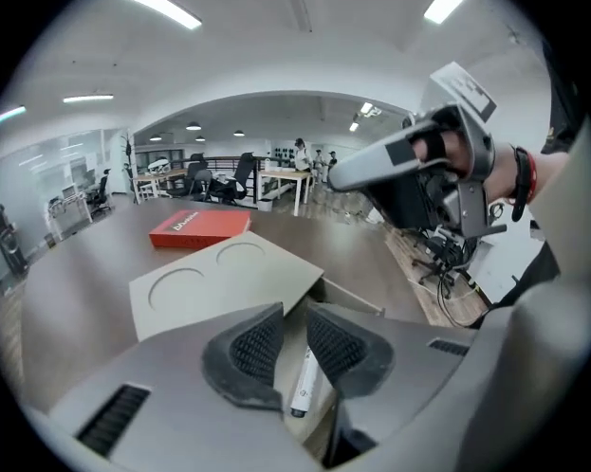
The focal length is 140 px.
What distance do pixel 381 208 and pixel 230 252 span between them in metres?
0.23

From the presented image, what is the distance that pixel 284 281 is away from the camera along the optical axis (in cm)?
18.5

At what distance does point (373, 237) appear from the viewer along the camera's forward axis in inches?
17.79

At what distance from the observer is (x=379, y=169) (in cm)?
10.2

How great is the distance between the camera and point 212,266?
0.19 metres

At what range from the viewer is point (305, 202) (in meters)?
3.54

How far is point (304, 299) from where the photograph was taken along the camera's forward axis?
208 millimetres

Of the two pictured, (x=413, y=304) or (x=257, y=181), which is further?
(x=257, y=181)

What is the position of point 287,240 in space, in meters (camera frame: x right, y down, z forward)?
(-0.020, 0.011, 0.382)

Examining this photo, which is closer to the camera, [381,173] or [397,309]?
[381,173]

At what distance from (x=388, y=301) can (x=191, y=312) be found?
0.30m

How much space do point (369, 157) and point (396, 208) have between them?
6.9 centimetres

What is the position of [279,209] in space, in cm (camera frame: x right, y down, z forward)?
(-32.5, -52.9, 284.4)

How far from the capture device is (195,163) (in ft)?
7.40

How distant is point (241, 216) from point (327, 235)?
0.26 metres

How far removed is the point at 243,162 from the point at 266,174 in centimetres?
48.1

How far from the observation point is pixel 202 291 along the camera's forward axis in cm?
15.0

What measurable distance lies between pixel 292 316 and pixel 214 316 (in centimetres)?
10.2

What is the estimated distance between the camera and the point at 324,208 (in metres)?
3.37

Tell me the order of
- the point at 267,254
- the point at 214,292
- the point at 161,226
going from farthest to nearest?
1. the point at 161,226
2. the point at 267,254
3. the point at 214,292

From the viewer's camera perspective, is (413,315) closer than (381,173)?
No

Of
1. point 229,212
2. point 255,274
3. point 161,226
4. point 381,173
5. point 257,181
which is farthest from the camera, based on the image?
point 257,181

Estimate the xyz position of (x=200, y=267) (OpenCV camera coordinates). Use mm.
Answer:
(-137, 46, 181)
